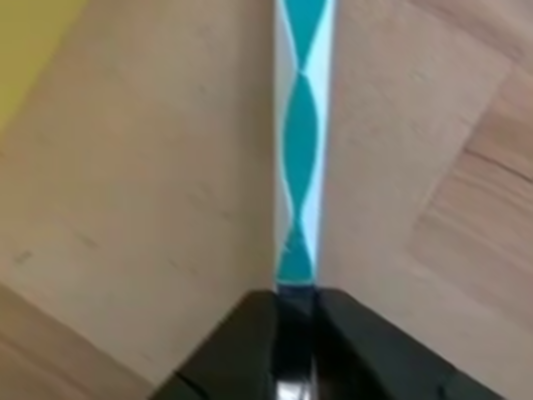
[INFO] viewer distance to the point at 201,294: 11.8 cm
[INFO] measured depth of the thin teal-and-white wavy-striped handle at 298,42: 11.6 cm
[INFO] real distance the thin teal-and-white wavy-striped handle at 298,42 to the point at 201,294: 4.8 cm
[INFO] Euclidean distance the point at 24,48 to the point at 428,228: 8.2 cm
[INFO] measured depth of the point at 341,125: 12.1 cm
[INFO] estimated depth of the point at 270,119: 12.2 cm
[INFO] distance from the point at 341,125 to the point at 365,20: 2.0 cm
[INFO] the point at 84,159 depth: 12.1 cm
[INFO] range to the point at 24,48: 12.2 cm
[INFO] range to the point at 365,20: 12.3 cm
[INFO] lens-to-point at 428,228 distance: 11.9 cm
